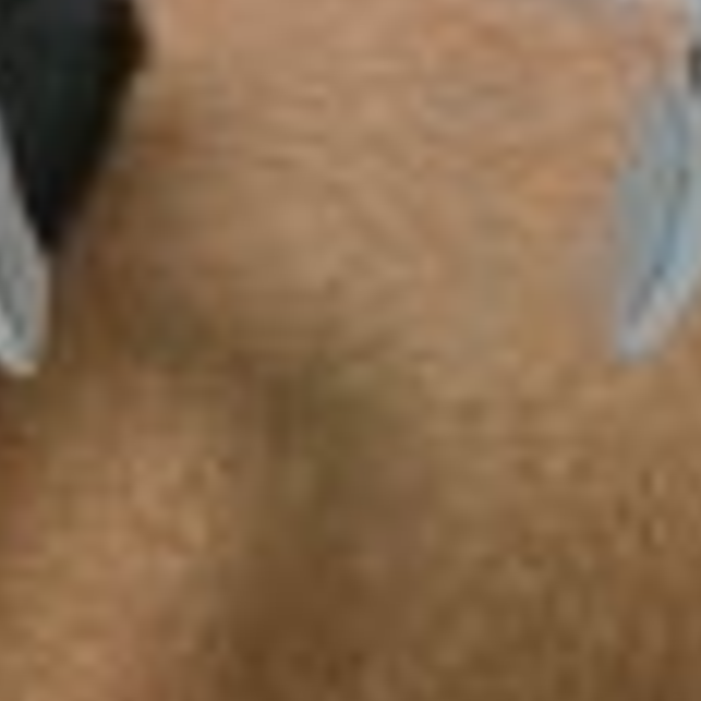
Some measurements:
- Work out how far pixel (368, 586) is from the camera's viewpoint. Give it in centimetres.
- About 32.5 cm
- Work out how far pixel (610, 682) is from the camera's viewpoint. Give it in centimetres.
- About 31.1 cm
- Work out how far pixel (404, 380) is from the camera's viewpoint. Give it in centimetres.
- About 34.8 cm
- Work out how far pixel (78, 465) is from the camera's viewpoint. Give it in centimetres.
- About 34.4 cm
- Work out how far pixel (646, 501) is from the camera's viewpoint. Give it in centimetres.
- About 32.9 cm
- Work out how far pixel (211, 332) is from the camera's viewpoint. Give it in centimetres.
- About 35.8 cm
